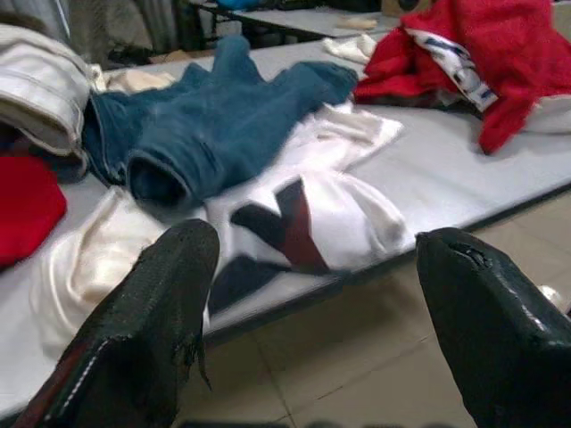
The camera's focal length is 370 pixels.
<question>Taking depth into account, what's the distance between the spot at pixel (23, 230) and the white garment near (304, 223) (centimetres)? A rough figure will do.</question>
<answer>21 cm.</answer>
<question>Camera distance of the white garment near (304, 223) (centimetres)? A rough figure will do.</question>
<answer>23 cm.</answer>
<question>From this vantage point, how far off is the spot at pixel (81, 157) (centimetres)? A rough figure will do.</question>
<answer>34 cm.</answer>
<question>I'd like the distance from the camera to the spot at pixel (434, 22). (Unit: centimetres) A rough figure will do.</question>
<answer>47 cm.</answer>
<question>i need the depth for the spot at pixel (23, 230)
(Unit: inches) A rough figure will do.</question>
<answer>10 in.</answer>
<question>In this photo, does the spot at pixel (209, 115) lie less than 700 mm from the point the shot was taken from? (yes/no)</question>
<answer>Yes.</answer>
